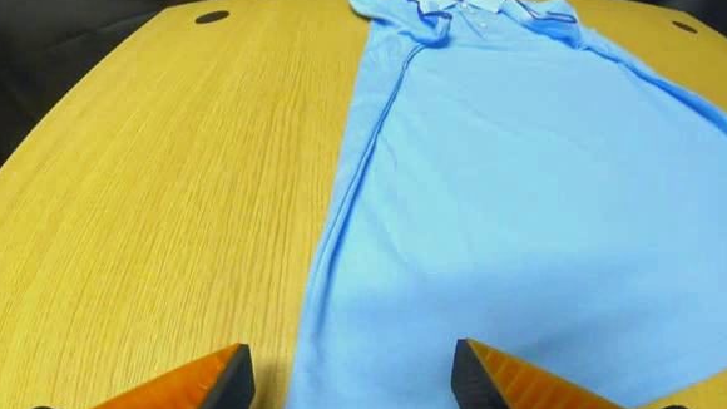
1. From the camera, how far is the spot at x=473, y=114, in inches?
10.9 in
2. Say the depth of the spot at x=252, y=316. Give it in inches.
6.8 in
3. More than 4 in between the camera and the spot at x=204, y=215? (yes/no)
yes
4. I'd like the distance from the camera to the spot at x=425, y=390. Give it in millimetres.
146 mm
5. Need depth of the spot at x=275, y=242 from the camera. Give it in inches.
8.0 in
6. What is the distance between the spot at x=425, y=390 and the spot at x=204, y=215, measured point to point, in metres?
0.158 m
